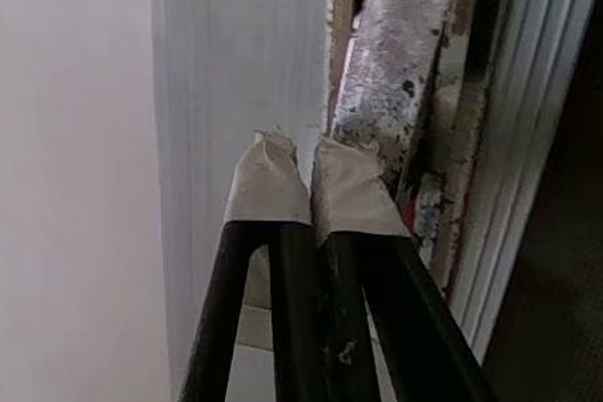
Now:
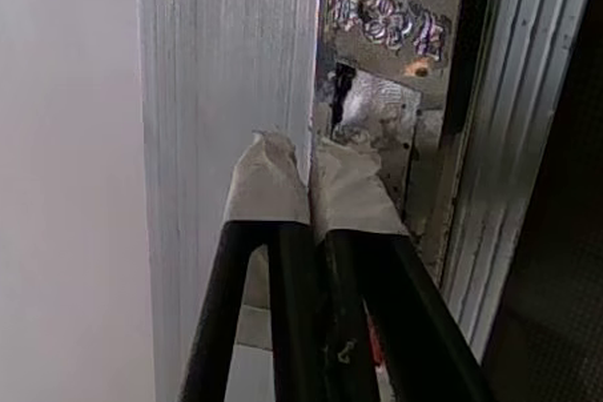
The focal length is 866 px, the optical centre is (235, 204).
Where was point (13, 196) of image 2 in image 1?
[8, 151]
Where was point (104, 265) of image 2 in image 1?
[103, 218]
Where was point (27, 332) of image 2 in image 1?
[26, 288]
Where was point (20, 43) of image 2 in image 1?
out of view
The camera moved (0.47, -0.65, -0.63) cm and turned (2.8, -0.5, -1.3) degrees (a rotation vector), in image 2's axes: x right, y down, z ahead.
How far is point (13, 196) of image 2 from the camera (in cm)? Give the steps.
Same point in image 1: (8, 151)
Lens distortion: small
With the camera's turn undone = (8, 151) rotated by (-2.8, 0.5, 1.3) degrees = (17, 188)
Disparity in y = 188 - 196 = -8 px, too small to triangulate
Estimated depth ≈ 65.8 cm
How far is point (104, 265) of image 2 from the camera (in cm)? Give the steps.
Same point in image 1: (103, 218)
Lens distortion: small
With the camera's turn undone = (103, 218) rotated by (-2.8, 0.5, 1.3) degrees = (110, 257)
Disparity in y = 257 - 265 = -8 px, too small to triangulate
Estimated depth ≈ 61.9 cm
